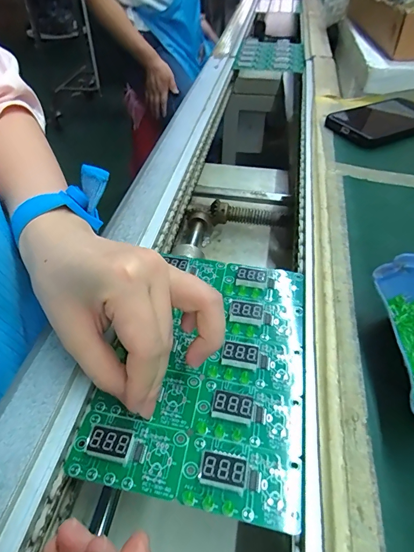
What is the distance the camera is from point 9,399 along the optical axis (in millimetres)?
215

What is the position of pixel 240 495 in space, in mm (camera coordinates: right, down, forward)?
(17, 113, 195)

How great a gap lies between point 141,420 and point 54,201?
15.4cm

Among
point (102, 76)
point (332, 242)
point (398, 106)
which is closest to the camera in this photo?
point (332, 242)

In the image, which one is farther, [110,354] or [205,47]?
[205,47]

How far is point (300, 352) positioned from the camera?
262 mm

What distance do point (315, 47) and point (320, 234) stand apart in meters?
0.63

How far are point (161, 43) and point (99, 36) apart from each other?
92.2 cm

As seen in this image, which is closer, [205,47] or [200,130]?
[200,130]

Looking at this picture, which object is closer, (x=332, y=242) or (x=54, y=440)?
(x=54, y=440)

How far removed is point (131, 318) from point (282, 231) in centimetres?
36.2

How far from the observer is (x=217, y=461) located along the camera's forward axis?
0.661 ft

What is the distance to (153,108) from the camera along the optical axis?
1240mm

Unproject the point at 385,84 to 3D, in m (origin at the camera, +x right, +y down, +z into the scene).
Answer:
(0.257, -0.278, 0.575)

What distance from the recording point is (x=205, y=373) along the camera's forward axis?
0.25 meters

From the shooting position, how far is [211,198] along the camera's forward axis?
1.756 ft

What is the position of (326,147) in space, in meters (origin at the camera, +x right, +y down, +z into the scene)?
(0.135, -0.147, 0.445)

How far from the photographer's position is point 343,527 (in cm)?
17.8

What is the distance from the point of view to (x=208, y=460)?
0.661ft

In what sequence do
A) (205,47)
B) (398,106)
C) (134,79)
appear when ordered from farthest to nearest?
1. (205,47)
2. (134,79)
3. (398,106)

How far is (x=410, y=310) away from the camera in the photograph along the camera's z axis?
25.6cm

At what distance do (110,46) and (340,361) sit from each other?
6.792ft

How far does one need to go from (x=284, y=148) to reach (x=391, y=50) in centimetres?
53.3
